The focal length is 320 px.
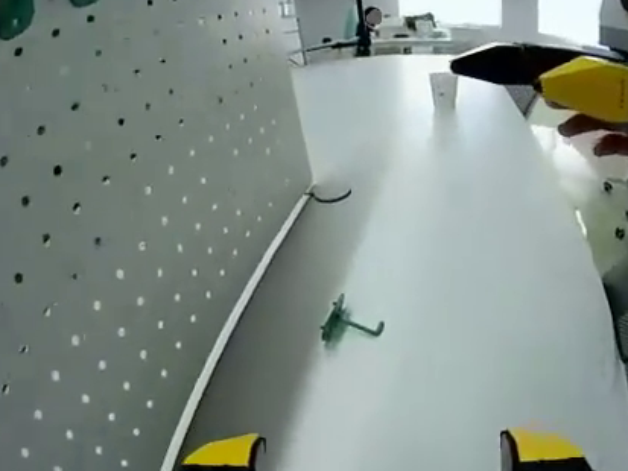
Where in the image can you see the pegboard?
(72,266)

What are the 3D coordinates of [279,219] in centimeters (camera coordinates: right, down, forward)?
(-4.1, -1.9, 37.7)

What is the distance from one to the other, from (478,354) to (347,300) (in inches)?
4.91

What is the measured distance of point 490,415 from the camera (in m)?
0.169

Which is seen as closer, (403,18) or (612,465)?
(612,465)

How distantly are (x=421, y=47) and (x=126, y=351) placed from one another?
3.875m

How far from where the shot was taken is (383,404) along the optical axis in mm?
199

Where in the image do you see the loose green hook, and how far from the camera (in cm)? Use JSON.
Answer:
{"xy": [342, 322], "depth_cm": 26.1}

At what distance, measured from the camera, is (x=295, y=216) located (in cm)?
41.0

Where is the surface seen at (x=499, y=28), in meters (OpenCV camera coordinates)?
(2.703, -3.590, 3.819)

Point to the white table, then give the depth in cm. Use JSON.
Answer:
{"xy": [467, 251], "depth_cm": 29.7}

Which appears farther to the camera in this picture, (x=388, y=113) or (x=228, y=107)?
(x=388, y=113)

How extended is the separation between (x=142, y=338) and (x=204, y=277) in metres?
0.079

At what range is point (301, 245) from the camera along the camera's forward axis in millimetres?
364

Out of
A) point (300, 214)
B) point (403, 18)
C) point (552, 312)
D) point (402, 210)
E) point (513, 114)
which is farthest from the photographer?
point (403, 18)

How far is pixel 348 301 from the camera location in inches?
11.15

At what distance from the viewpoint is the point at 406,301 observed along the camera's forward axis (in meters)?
0.267

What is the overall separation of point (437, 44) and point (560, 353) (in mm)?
3283

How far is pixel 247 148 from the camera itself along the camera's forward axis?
30.5 centimetres

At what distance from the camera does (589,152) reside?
6.171 feet
